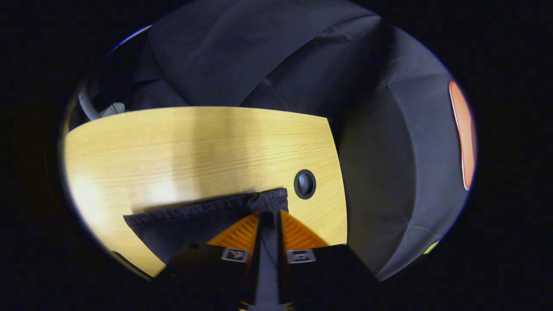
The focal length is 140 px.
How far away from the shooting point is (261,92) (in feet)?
1.69

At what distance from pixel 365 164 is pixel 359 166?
19 millimetres

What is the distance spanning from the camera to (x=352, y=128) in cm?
33.1

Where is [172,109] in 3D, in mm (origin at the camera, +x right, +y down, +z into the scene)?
(-128, -68, 127)

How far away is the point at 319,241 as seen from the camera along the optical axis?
8.0 centimetres

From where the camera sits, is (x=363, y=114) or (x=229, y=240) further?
(x=363, y=114)

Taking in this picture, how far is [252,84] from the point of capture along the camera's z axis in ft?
1.55

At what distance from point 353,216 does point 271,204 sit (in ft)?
1.11

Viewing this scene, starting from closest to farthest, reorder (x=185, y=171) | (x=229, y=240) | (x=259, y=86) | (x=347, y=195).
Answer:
(x=229, y=240) < (x=185, y=171) < (x=347, y=195) < (x=259, y=86)

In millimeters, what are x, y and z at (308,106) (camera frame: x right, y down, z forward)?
(117, -208, 452)

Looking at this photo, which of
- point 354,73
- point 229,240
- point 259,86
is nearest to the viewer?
point 229,240

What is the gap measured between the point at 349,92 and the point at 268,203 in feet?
1.25

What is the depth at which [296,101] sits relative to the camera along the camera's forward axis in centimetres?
48.2

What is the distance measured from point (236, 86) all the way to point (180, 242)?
22.63 inches

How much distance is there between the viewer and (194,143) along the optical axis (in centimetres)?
14.2

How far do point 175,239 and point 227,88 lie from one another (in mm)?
578

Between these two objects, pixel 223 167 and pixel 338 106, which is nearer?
pixel 223 167

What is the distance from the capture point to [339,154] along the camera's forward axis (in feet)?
1.25

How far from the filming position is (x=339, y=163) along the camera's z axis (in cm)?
38.4

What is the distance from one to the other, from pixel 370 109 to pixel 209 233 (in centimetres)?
42.4

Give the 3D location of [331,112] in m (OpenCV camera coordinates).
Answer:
(0.171, -0.158, 0.382)

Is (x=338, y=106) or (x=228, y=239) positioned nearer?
(x=228, y=239)

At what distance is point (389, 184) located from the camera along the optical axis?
26.3cm
